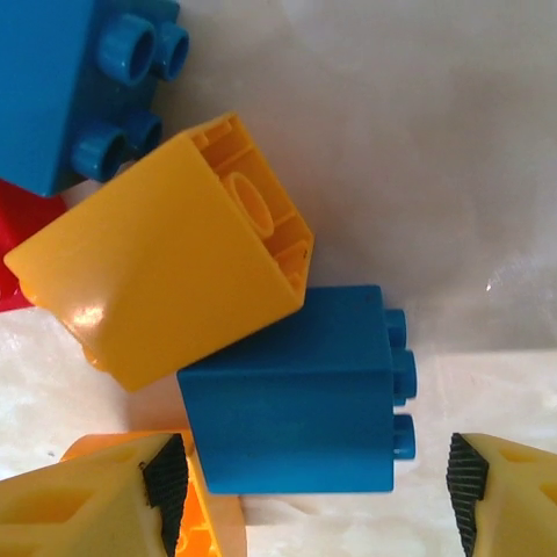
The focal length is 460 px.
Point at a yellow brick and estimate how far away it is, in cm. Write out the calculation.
Location: (185, 255)
Opposite edges: (114, 180), (224, 346)
Span in the image = sqrt((224 - 114)^2 + (346 - 180)^2) = 199 px
True span ≈ 3.1 cm
Distance from the camera = focal length * true span / span in the image = 460 * 3.1 / 199 = 7.2 cm
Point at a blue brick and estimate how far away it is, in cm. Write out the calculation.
Location: (290, 406)
Opposite edges: (183, 393), (416, 387)
Span in the image = sqrt((416 - 183)^2 + (393 - 387)^2) = 233 px
True span ≈ 4.5 cm
Distance from the camera = focal length * true span / span in the image = 460 * 4.5 / 233 = 8.9 cm
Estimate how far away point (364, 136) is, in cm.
9.1
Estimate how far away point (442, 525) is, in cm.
14.1
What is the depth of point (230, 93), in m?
0.089
